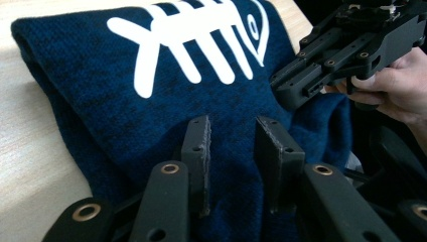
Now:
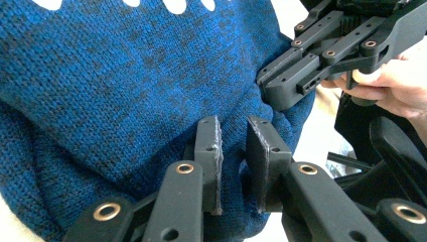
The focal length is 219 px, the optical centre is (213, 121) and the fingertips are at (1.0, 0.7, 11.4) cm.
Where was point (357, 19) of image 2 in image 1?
[353, 34]
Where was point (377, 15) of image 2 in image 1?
[369, 31]
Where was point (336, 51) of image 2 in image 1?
[336, 61]
